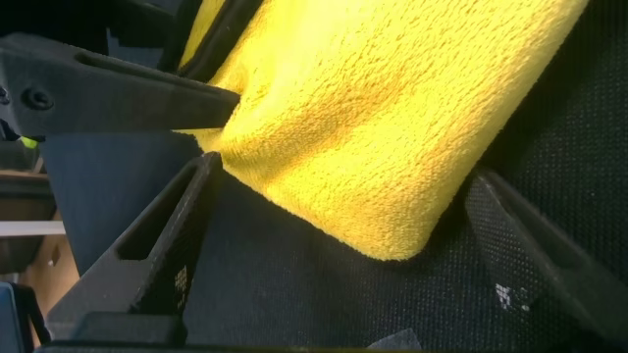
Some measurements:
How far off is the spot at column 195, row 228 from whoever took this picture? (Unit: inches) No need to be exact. About 4 inches.
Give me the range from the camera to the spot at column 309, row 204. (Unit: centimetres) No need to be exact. About 11 centimetres.
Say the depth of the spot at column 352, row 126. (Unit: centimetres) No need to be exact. About 10 centimetres.
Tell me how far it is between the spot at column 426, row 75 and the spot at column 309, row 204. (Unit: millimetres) About 56 millimetres.
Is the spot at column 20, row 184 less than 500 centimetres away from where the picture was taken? Yes.
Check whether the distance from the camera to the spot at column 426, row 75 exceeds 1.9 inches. Yes.
